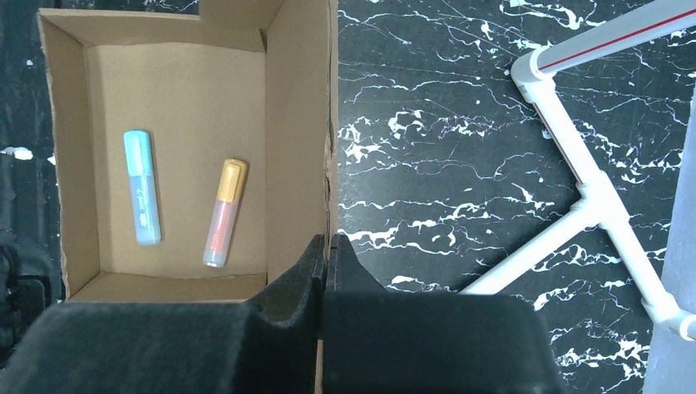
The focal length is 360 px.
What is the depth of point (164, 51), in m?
0.356
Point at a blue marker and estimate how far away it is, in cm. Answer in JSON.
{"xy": [136, 137], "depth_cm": 35.3}
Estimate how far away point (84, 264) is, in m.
0.349
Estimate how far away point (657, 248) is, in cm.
47.0
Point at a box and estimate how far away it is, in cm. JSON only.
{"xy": [216, 78], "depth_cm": 36.7}
